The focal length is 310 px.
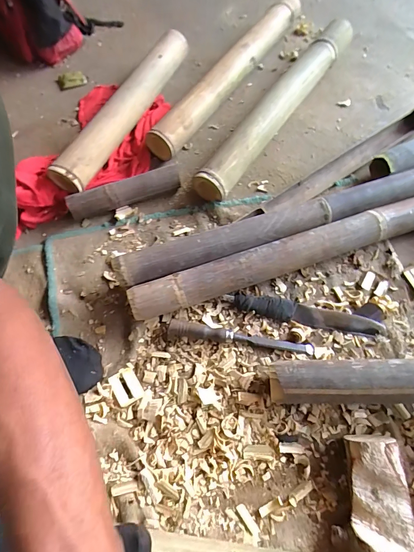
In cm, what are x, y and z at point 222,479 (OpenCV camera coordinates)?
(2.2, 29.2, 44.8)

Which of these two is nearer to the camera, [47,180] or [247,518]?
[247,518]

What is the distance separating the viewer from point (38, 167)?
25.79 inches

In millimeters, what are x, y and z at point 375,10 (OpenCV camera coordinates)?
(492, -775, 912)

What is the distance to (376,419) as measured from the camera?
0.47 m

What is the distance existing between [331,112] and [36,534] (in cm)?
86.6

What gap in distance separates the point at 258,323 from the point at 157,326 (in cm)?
17.7

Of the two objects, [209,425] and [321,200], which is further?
[321,200]

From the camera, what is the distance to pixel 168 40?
2.325 feet

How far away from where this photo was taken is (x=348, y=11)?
0.89 metres

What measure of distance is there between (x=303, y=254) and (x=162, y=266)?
24.3 cm

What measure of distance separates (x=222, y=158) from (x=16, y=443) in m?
0.55

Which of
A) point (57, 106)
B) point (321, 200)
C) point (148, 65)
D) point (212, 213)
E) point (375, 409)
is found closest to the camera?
point (375, 409)

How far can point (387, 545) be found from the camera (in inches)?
15.10

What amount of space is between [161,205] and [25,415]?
51.3 cm

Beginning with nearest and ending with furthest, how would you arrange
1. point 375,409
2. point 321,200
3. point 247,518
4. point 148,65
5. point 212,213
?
point 247,518 < point 375,409 < point 321,200 < point 212,213 < point 148,65

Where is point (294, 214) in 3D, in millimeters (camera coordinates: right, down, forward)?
(155, -109, 555)

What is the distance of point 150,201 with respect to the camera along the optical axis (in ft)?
2.16

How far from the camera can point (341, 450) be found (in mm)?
464

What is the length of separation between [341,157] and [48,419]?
0.69 m

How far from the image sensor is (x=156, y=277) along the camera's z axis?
0.53 m

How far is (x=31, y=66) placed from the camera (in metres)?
0.82

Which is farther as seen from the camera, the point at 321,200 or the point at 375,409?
the point at 321,200
